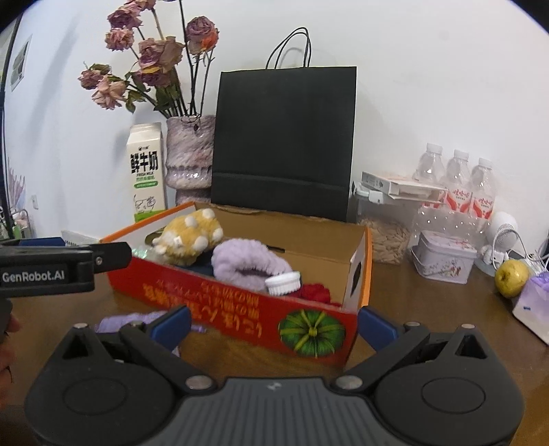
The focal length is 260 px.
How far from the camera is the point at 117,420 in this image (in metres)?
0.037

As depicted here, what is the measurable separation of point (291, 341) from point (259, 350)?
3.8 cm

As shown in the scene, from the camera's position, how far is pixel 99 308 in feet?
0.881

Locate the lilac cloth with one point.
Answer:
(127, 321)

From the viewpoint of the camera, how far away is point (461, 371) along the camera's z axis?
0.166 ft

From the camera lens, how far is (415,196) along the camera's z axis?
1.103ft

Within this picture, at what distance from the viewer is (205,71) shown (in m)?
0.483

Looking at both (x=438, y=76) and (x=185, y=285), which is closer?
(x=185, y=285)

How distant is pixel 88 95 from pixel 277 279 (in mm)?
944

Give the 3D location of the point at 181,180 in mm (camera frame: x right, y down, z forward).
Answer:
(-184, -133, 463)

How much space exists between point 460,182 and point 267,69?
42.2 cm

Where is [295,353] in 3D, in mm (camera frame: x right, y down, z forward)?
(18, 99, 227)

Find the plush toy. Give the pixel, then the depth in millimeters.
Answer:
(192, 236), 293 millimeters

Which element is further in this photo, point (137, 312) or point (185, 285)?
point (137, 312)

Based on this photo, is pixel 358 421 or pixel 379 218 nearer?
pixel 358 421

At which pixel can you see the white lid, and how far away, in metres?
[283,283], 0.282 metres

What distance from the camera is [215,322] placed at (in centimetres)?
24.9

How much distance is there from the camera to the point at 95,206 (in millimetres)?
769

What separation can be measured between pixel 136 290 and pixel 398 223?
1.343 ft

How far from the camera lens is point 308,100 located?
1.174 ft
